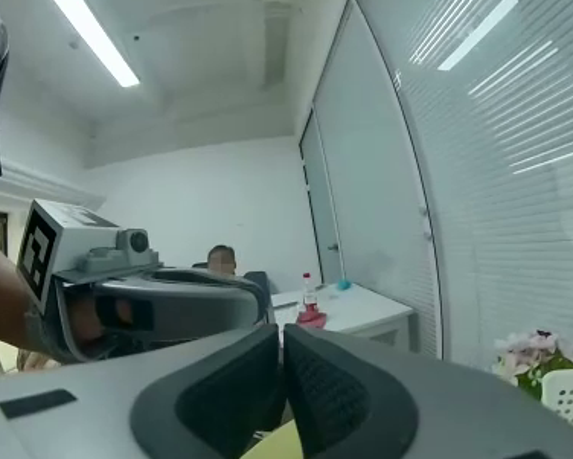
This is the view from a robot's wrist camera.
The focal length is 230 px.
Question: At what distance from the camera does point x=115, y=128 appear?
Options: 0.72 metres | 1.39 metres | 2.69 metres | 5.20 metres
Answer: 2.69 metres

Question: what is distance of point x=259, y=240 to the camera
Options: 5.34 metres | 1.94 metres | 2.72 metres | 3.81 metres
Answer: 2.72 metres

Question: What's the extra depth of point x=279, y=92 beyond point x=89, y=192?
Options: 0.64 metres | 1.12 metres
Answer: 0.64 metres

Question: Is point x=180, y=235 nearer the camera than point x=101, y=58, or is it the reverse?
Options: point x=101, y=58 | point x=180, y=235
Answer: point x=101, y=58

